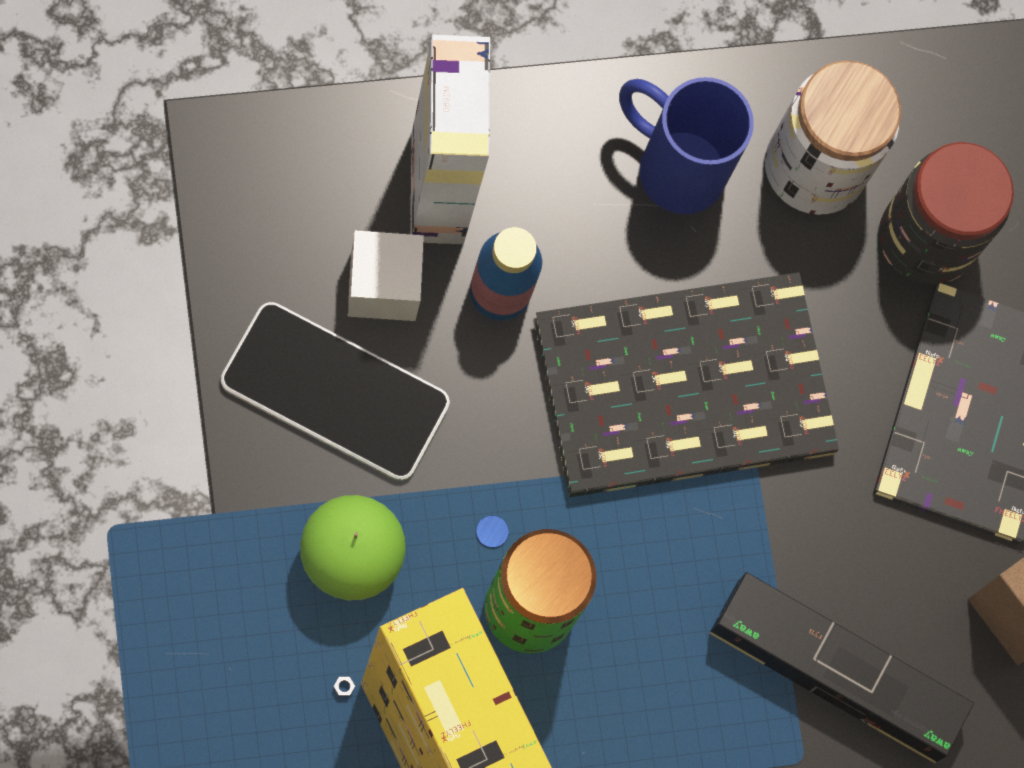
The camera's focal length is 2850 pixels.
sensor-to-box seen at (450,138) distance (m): 1.95
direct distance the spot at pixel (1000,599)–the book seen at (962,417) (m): 0.15
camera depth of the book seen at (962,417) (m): 2.13
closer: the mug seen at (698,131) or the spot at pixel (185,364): mug seen at (698,131)
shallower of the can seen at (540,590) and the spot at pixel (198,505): can seen at (540,590)
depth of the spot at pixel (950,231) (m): 2.05
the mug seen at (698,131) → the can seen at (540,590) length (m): 0.42
